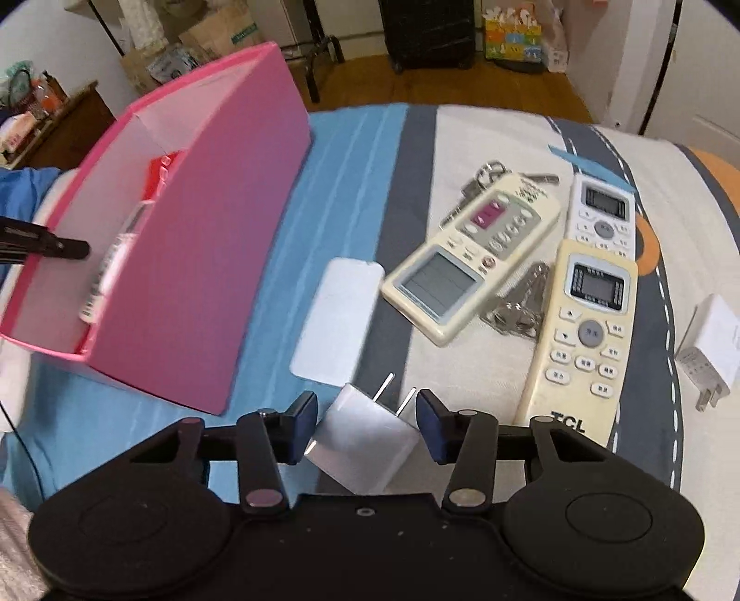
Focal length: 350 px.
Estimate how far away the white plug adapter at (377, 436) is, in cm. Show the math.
Physical size ≈ 4.4 cm
Edges: (331, 405), (407, 457)
Size in the image = √((407 − 331)² + (457 − 405)²) = 92 px
Depth = focal length × physical size ÷ size in the image = 350 × 4.4 ÷ 92 = 16.7 cm
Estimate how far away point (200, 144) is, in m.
0.161
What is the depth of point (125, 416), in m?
0.212
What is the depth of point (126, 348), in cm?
12.6
